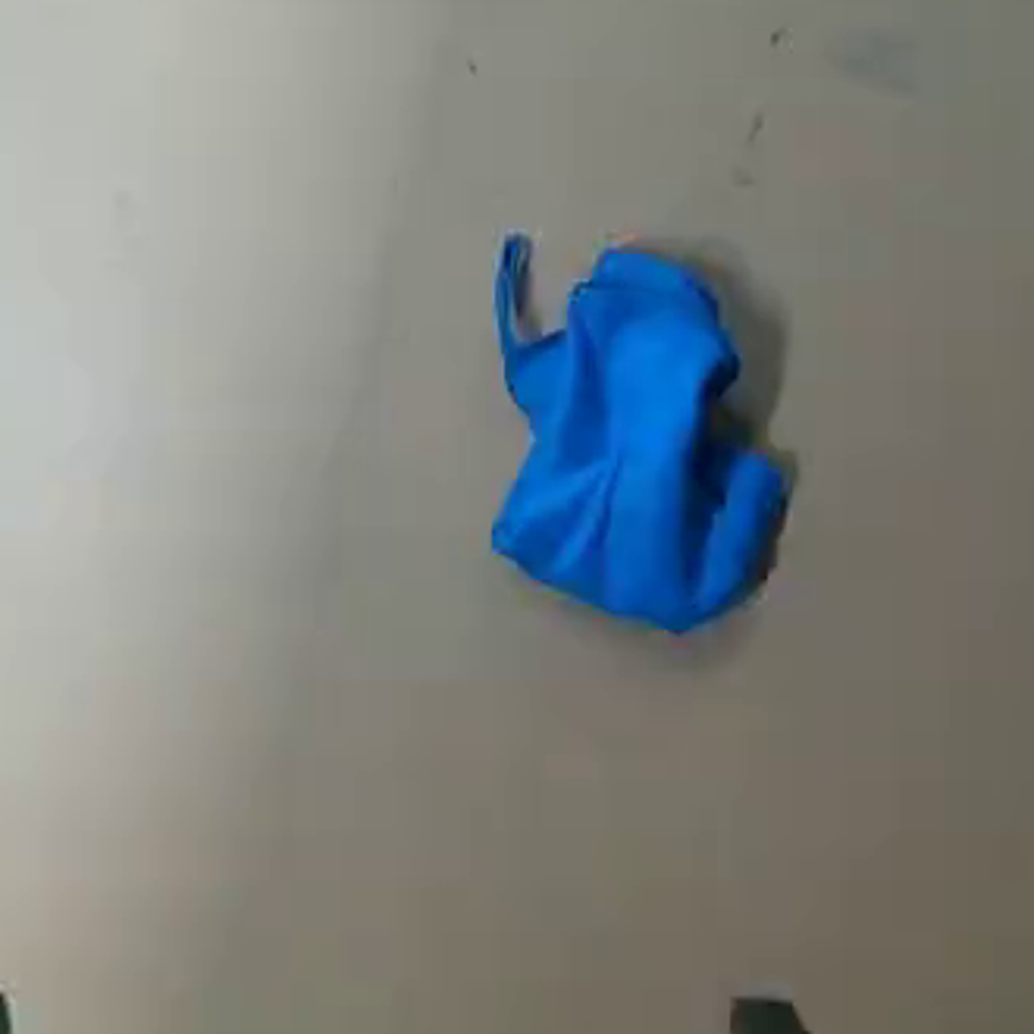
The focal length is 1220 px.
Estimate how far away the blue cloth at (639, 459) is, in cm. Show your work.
Actual size ~ 15.2 cm
Edge pixels: (637, 618), (642, 251)
Size in the image = sqrt((642 - 637)**2 + (618 - 251)**2) = 367 px
Depth = focal length * actual size / size in the image = 1220 * 15.2 / 367 = 50.5 cm
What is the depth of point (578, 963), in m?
0.608
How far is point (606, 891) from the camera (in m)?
0.596
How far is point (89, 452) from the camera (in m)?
0.547
